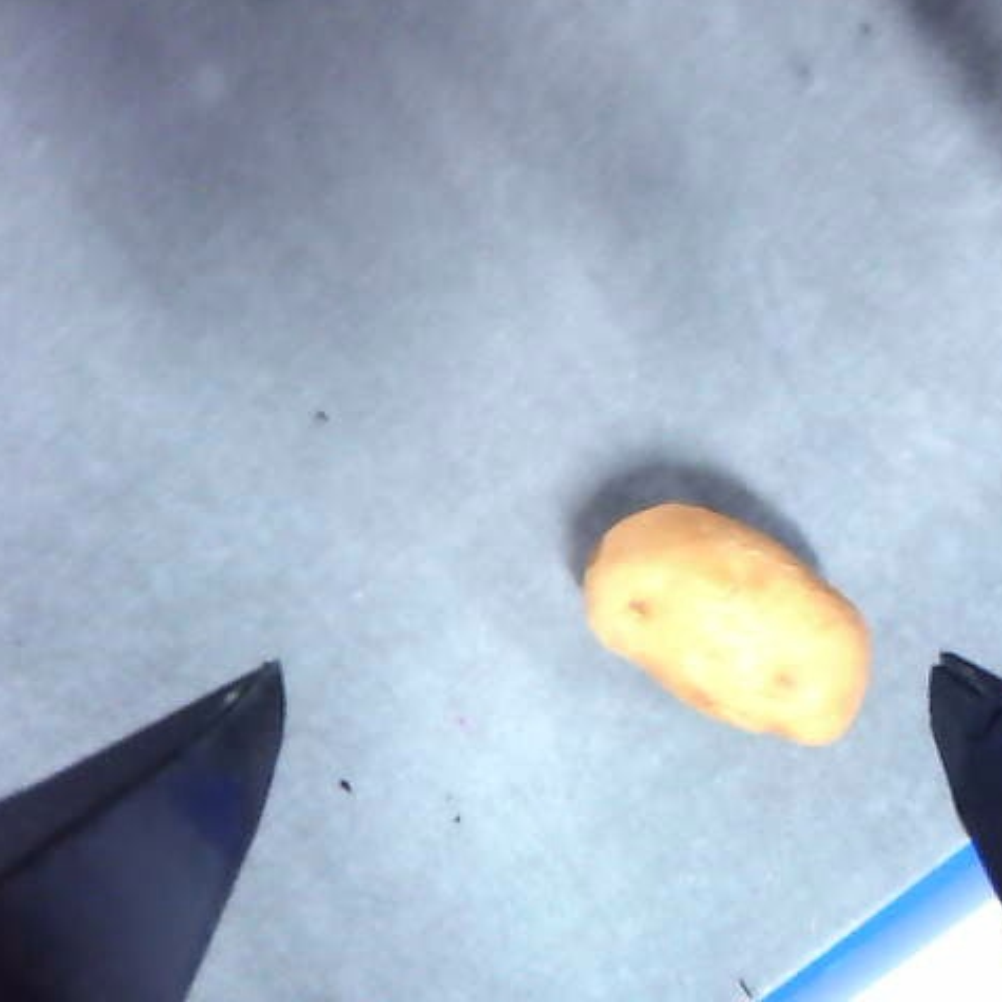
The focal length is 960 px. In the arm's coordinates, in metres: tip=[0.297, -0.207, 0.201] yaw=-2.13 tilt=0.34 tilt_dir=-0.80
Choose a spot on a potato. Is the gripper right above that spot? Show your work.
Potato: pixel (695, 595)
Where the gripper would land: (565, 559)
Gap right in the image: about 0.036 m
Gap up in the image: about -0.006 m
Image right, in the arm's axes = (cos(yaw), sin(yaw)) = (cos(-2.13), sin(-2.13)) = (-0.531, -0.848)
Image up, in the arm's axes = (-sin(yaw), cos(yaw)) = (0.848, -0.531)
Move = gap right * image right + gap up * image up = 0.036 * (-0.531, -0.848) + (-0.006) * (0.848, -0.531) = (-0.024, -0.027) m
Goal = tip + move = (0.297, -0.207) + (-0.024, -0.027) = (0.273, -0.234) m
Length of the move = sqrt((-0.024)^2 + (-0.027)^2) = 0.036 m
Lined up (within 0.02 m)? 0.036 >= 0.02, so no
